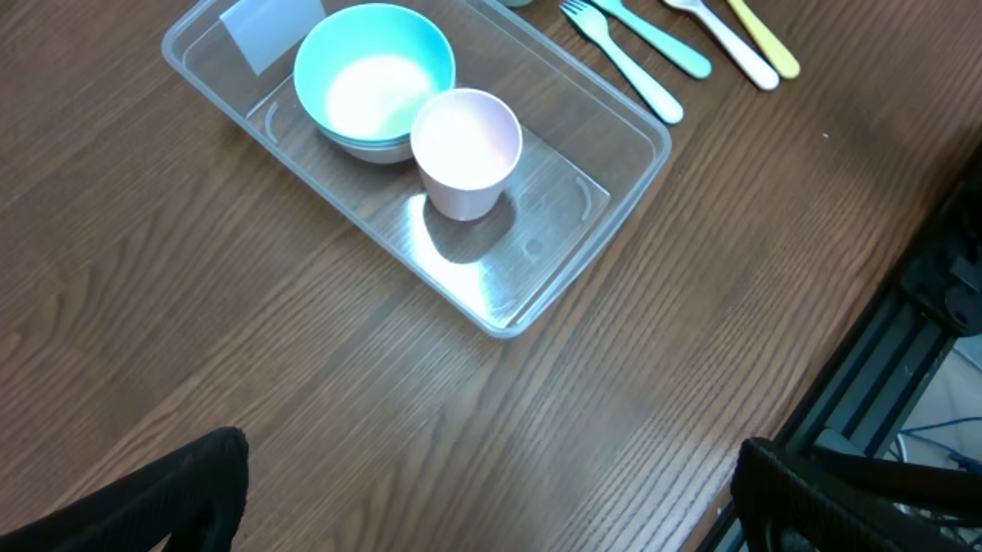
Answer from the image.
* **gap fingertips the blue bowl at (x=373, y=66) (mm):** 403
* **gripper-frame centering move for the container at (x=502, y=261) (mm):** 8 to the right; 96 down
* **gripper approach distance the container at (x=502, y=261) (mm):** 302
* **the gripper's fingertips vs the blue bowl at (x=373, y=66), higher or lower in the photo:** lower
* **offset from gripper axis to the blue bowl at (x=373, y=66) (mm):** 101 to the left; 47 up
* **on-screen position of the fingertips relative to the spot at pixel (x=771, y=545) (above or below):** above
